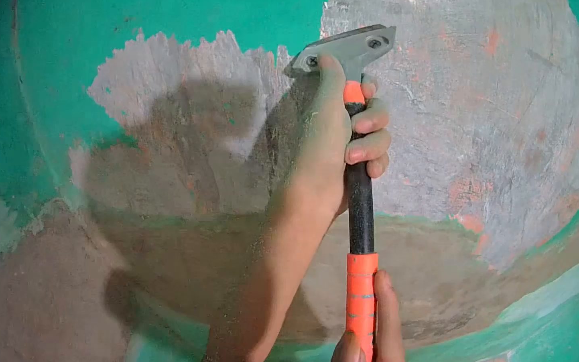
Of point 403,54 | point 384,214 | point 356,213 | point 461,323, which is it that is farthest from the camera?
point 461,323

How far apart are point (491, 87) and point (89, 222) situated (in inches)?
29.66

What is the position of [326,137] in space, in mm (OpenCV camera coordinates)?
(26, -31, 171)

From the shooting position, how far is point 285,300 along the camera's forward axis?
22.3 cm

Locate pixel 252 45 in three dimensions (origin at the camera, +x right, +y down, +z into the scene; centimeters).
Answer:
(-3.9, -14.3, 23.0)

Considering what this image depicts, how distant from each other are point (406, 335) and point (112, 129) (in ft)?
3.032

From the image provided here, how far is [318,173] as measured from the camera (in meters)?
0.176

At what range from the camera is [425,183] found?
1.009ft

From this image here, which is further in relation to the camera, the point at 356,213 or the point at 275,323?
the point at 275,323

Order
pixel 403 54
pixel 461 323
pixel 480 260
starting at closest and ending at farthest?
pixel 403 54
pixel 480 260
pixel 461 323

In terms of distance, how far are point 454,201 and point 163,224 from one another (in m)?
0.492

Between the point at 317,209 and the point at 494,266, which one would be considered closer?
the point at 317,209

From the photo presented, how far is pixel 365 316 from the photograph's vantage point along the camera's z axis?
0.157 meters

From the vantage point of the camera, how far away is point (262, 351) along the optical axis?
0.234 meters

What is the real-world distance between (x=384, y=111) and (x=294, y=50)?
12.0 centimetres

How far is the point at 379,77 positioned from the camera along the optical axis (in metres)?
0.237

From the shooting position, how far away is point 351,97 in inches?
7.40

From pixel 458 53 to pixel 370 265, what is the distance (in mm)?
245

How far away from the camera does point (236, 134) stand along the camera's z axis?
0.294 metres

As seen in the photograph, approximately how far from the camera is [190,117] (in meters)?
0.282

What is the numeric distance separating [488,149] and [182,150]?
1.385ft

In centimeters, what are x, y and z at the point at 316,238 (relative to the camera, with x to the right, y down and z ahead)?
(2.3, 5.0, 21.0)
